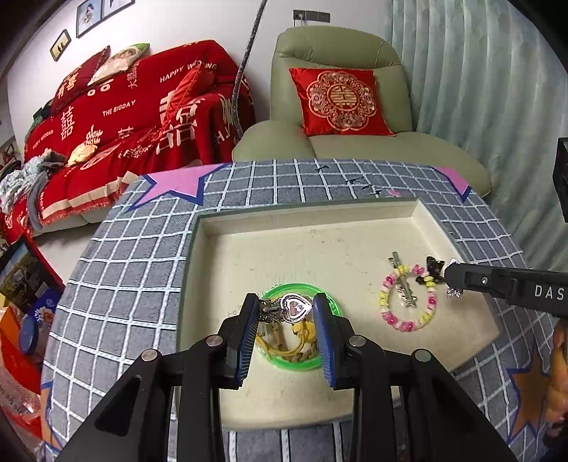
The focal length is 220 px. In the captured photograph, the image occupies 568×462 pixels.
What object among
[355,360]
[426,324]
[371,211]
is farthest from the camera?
[371,211]

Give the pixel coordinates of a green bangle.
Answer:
(294,286)

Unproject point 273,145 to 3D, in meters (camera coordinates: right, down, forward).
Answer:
(-0.040, -0.285, 0.597)

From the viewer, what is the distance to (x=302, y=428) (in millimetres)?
121

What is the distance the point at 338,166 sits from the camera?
38.3 cm

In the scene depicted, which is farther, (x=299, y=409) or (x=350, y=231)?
(x=350, y=231)

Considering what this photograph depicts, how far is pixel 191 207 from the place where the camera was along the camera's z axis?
304mm

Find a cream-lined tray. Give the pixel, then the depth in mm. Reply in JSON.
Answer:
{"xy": [305, 210], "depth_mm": 252}

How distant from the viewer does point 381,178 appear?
35.7 cm

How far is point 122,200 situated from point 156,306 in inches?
10.60

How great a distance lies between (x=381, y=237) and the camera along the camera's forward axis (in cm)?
25.4

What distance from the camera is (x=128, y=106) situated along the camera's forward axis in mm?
951

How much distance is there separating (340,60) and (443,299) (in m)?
1.18

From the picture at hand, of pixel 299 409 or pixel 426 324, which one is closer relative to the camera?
pixel 299 409

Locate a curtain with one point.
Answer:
[479,89]

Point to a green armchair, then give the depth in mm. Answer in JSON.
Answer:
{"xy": [337, 141], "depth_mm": 757}

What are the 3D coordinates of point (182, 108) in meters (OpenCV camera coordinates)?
(-0.373, -0.480, 0.611)

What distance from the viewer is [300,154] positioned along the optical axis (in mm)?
599

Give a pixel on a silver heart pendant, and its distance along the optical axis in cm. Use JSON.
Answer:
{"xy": [296, 306], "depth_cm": 12.5}

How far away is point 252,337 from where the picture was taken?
0.294ft

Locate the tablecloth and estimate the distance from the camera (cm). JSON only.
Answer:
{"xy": [124, 267], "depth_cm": 22.6}

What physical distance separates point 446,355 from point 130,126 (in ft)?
5.57

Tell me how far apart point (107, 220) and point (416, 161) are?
2.933 ft
